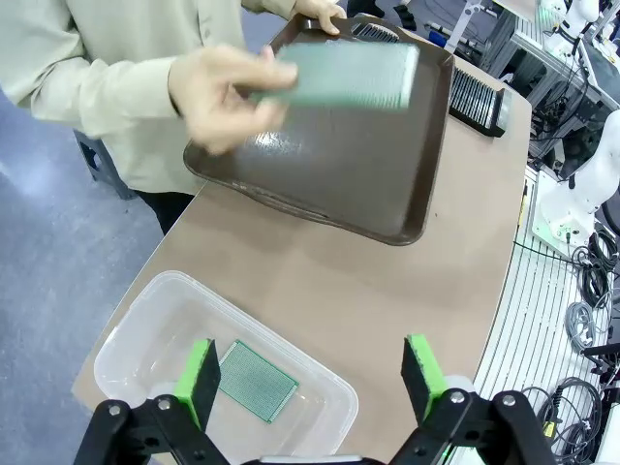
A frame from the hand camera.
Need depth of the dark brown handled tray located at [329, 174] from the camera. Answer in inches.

17.6 in

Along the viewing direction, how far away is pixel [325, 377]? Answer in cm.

42.7 cm

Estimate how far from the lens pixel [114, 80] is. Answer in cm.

31.4 cm

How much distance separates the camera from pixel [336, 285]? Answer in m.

0.576 m

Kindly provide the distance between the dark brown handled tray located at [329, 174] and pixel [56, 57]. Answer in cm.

41.5 cm

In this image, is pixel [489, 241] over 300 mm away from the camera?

Yes

